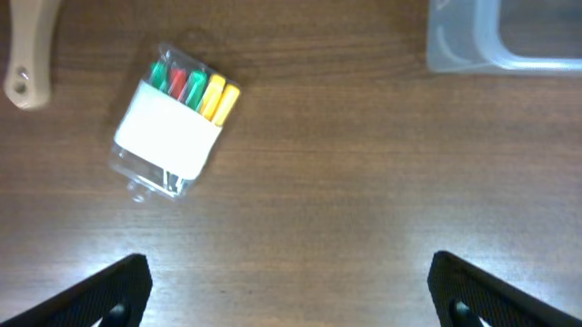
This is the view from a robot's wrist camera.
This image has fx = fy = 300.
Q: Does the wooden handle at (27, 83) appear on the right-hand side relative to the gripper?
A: nope
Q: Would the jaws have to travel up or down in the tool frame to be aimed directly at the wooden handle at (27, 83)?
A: up
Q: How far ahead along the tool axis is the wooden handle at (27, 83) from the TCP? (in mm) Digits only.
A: 172
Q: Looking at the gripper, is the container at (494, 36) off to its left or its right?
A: right
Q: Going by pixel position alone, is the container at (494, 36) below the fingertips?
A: nope
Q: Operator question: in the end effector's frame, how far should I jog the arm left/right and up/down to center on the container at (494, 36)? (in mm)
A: right: 101, up: 65
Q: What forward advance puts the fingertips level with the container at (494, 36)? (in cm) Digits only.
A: 8.8
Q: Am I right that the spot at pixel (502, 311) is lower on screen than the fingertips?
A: yep
